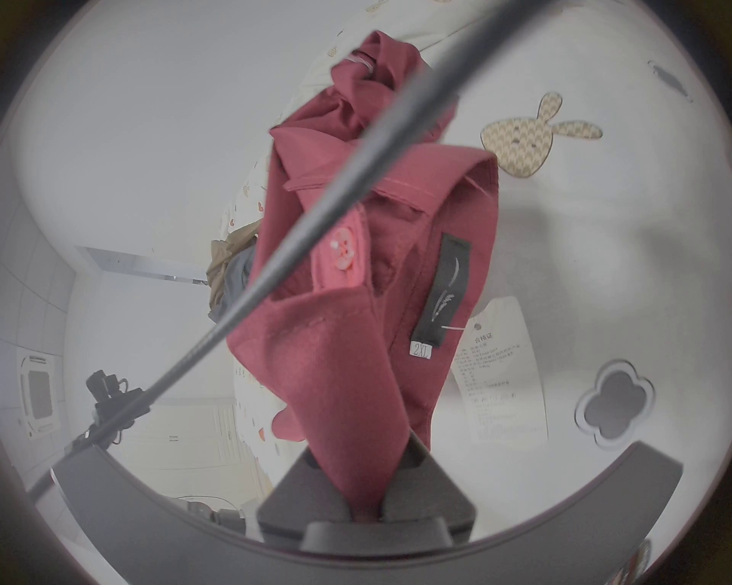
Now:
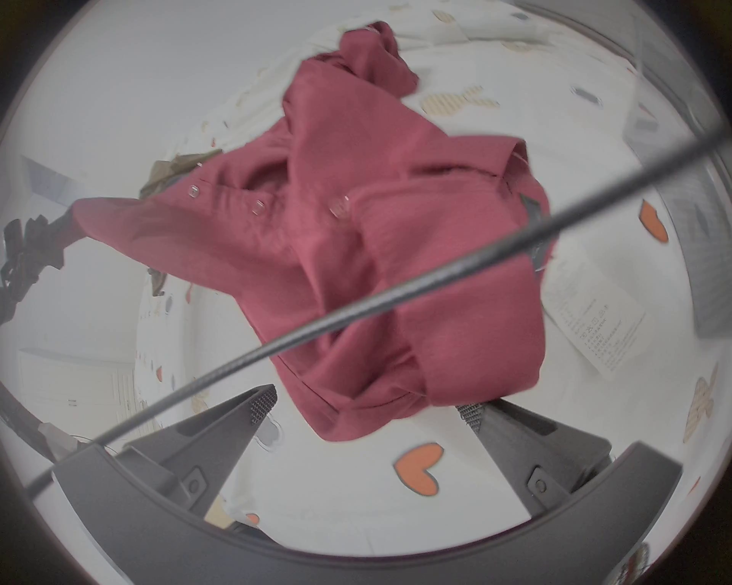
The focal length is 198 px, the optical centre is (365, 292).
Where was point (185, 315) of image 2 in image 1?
[278, 399]
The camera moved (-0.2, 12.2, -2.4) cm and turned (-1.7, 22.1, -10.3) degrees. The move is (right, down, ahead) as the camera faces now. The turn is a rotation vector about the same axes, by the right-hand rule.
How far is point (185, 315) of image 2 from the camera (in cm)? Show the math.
In image 1: (278, 399)
Lens distortion: too large to triangulate
Estimated depth ≈ 28.9 cm
